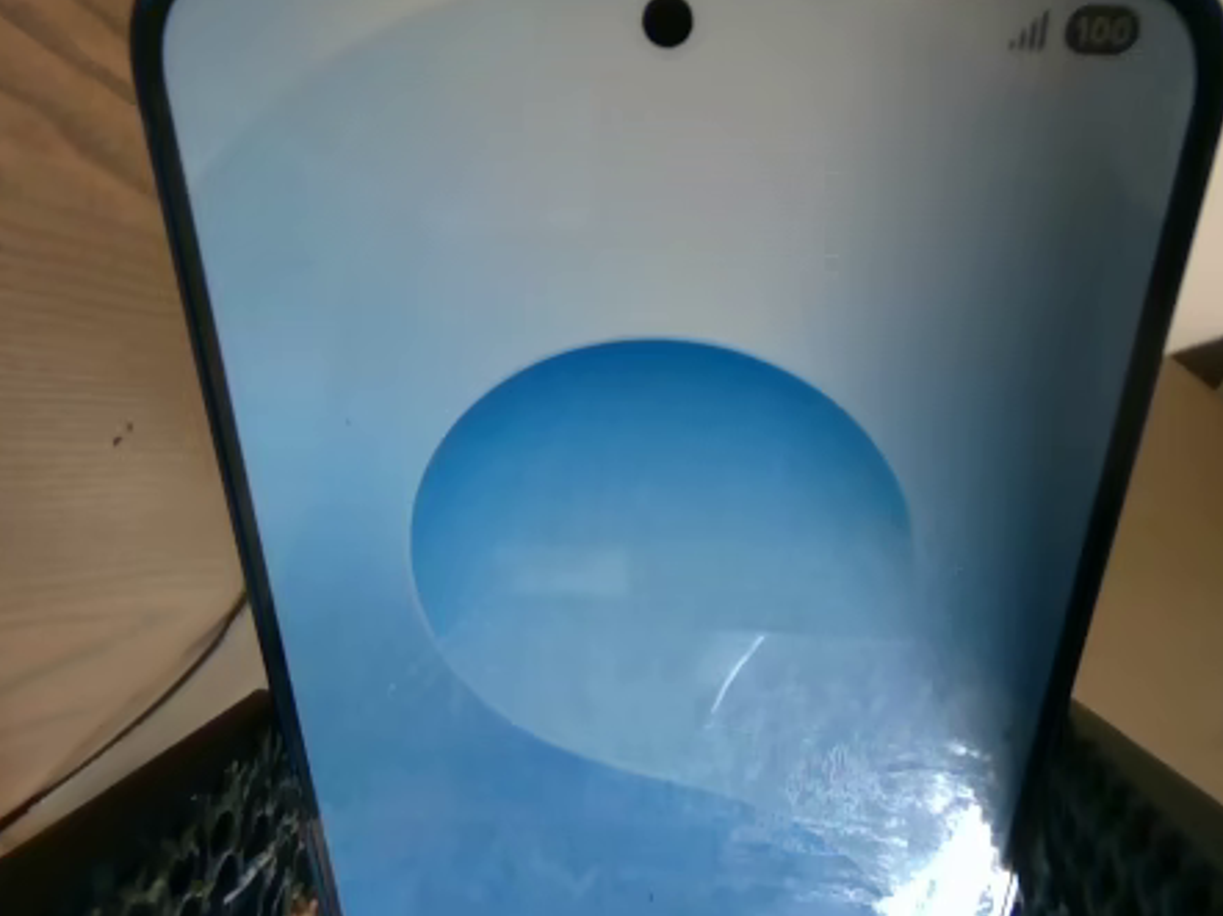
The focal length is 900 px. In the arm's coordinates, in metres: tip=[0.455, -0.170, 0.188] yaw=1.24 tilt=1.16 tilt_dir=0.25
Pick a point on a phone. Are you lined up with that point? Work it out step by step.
Phone: at (682, 228)
Where the gripper would land if it went straight down: (665, 744)
Gap right in the image ≈ 0.032 m
Gap up in the image ≈ 0.039 m
Image right, in the arm's axes = (cos(yaw), sin(yaw)) = (cos(1.24), sin(1.24)) = (0.325, 0.946)
Image up, in the arm's axes = (-sin(yaw), cos(yaw)) = (-0.946, 0.325)
Move = gap right · image right + gap up · image up = 0.032 · (0.325, 0.946) + 0.039 · (-0.946, 0.325) = (-0.026, 0.043) m
New position = tip + move = (0.455, -0.170) + (-0.026, 0.043) = (0.429, -0.127) m
Distance to move = √((-0.026)² + 0.043²) = 0.050 m
Lined up (within 0.02 m)? 0.050 ≥ 0.02, so no
